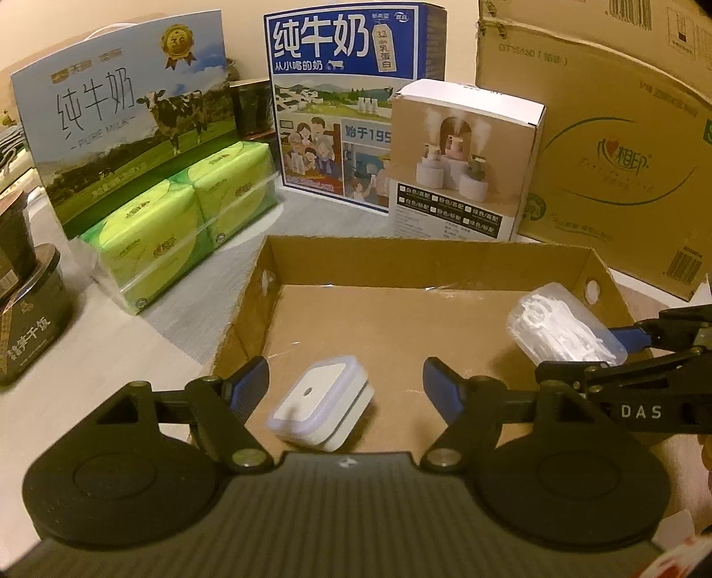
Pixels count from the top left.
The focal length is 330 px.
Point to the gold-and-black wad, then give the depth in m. There isn't a gold-and-black wad in this view.
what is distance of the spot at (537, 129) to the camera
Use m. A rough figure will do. Its depth is about 0.21 m.
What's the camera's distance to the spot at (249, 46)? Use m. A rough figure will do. Maybe 1.01 m.
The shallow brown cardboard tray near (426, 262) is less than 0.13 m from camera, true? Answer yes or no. No.
